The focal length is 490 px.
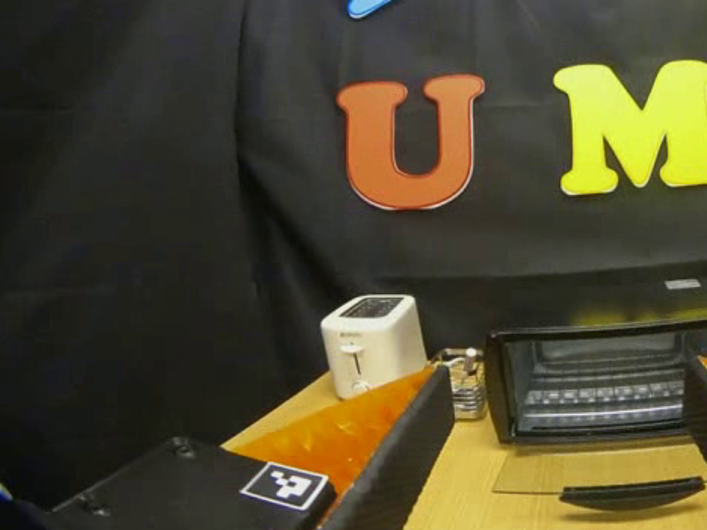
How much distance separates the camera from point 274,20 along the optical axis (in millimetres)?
946

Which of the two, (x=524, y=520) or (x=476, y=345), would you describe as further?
(x=476, y=345)

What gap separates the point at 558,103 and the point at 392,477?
882 mm

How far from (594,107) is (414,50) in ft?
1.30

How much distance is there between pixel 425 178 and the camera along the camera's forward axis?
91.3 cm

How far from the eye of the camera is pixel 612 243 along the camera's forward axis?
780 millimetres

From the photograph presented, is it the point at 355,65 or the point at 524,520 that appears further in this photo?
the point at 355,65

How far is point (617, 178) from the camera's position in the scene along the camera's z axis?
77.3cm

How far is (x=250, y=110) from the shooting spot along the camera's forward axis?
0.98 metres

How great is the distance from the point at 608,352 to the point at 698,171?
0.43 meters

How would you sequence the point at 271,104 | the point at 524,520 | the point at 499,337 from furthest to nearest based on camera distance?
the point at 271,104, the point at 499,337, the point at 524,520

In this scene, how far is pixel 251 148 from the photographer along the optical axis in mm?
990

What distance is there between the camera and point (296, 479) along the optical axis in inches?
3.63

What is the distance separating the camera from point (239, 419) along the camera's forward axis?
1009 millimetres

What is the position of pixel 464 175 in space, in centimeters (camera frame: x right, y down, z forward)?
(21.0, -19.2, 88.6)

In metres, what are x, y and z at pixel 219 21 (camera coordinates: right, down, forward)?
(-0.339, -0.533, 0.899)

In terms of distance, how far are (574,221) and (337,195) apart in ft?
1.55

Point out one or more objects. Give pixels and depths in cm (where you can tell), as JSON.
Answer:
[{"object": "dark curved handle", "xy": [632, 496], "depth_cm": 35.0}, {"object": "oven", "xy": [620, 366], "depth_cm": 61.1}, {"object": "small glass jar", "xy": [466, 381]}, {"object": "white toaster", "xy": [372, 342], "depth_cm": 69.5}]
